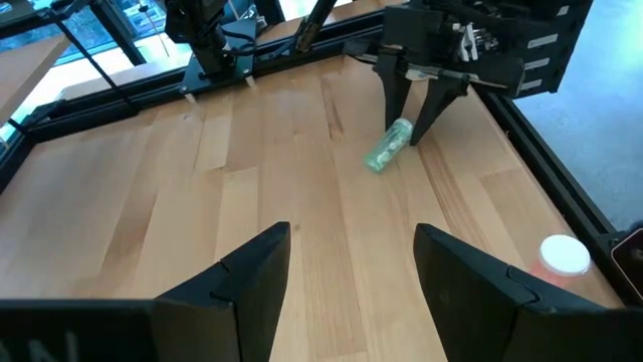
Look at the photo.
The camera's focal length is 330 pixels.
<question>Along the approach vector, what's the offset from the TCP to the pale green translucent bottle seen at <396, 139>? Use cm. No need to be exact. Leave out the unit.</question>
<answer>25</answer>
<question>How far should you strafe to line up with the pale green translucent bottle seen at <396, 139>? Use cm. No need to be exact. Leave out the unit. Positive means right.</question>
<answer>7</answer>
